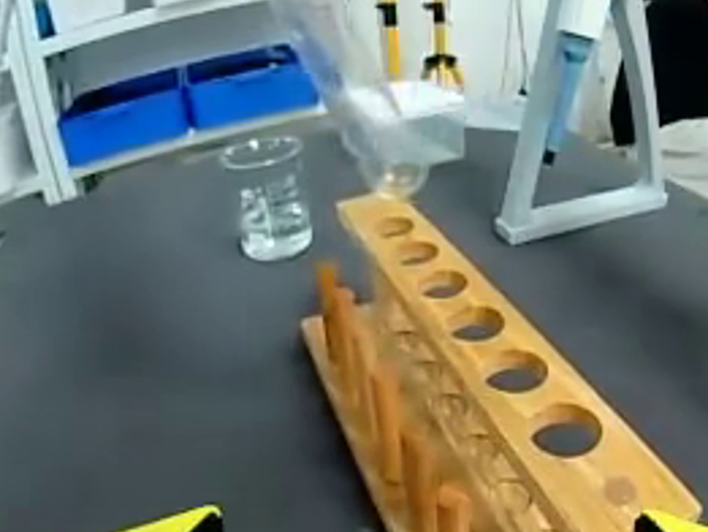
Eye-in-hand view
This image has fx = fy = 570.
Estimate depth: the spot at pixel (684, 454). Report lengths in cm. about 22.9 cm
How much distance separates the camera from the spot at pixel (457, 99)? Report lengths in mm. about 573 mm
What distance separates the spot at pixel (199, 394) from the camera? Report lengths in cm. about 32.3 cm
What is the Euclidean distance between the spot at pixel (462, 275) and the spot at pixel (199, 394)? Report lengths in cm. about 17.7 cm
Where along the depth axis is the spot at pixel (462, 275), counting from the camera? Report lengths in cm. about 23.5 cm
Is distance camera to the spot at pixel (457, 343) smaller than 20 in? yes
